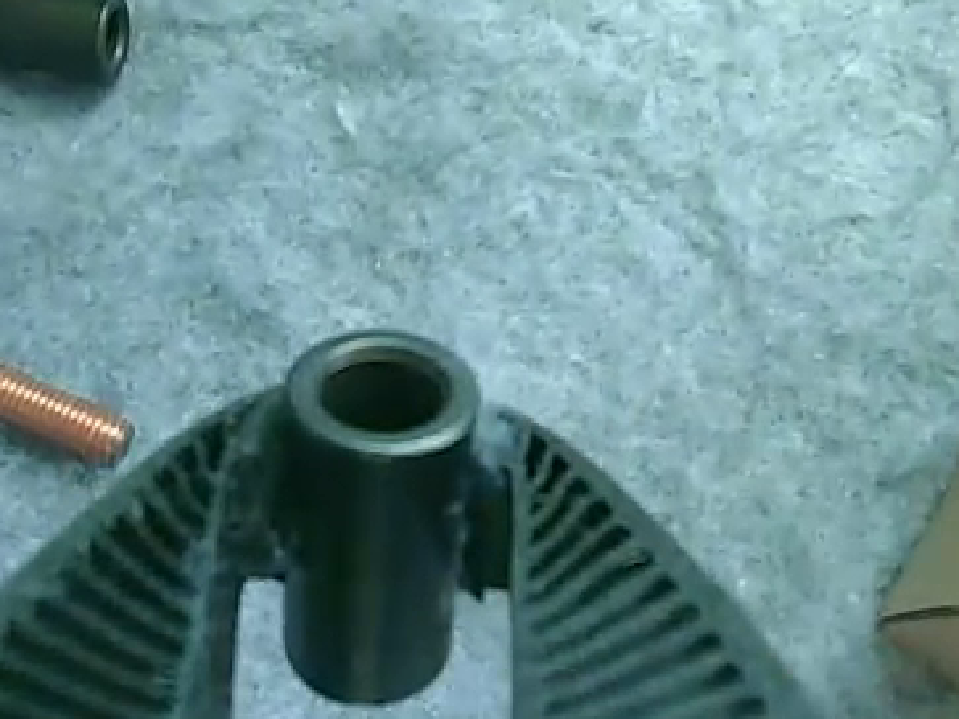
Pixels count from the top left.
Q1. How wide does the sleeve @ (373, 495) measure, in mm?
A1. About 20 mm.

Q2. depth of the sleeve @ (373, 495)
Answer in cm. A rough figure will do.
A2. The depth is 11 cm.

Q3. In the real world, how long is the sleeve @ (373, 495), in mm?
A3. Roughly 38 mm at its longest.

